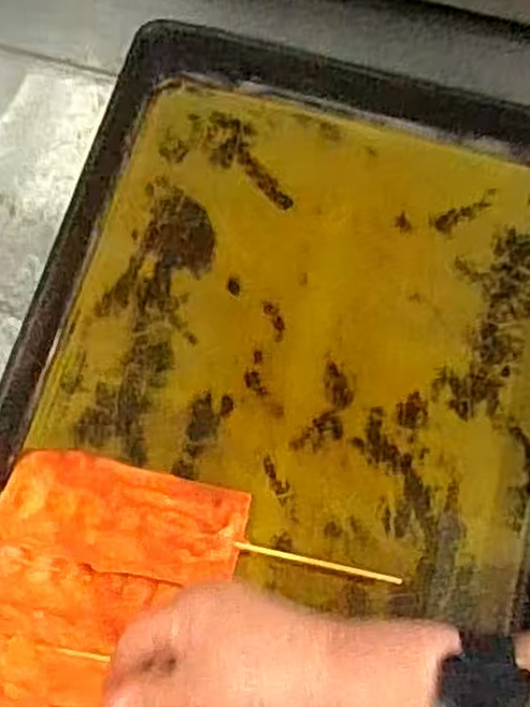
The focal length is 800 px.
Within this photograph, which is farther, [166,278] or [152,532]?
[166,278]

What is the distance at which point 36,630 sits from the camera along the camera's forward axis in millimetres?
492

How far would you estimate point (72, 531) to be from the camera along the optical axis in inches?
20.79

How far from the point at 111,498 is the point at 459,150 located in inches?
16.47

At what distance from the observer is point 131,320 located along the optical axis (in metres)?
0.624

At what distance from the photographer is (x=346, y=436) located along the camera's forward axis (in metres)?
0.598

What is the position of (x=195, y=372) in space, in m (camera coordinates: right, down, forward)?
(-0.054, 0.017, 0.609)

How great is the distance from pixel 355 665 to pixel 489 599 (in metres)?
0.260

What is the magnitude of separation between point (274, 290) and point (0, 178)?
24.6cm

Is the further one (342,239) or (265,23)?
(265,23)

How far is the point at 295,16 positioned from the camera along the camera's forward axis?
0.892m

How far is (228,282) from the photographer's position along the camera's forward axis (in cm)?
65.0

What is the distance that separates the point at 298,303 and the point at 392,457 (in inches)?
5.63

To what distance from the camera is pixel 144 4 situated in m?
0.870

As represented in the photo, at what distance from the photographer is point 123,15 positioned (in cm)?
86.0

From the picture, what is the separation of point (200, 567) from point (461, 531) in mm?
193

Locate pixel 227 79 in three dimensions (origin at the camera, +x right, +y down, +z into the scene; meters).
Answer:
(-0.034, -0.223, 0.732)

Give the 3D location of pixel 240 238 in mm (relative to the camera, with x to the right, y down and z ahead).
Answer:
(-21, -87, 670)

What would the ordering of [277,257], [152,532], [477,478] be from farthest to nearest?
[277,257] → [477,478] → [152,532]

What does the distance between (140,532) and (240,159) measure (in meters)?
0.333

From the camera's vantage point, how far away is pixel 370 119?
731mm

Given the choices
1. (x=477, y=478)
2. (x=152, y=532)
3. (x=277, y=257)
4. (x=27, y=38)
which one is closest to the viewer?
(x=152, y=532)

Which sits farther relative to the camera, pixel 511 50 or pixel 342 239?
pixel 511 50
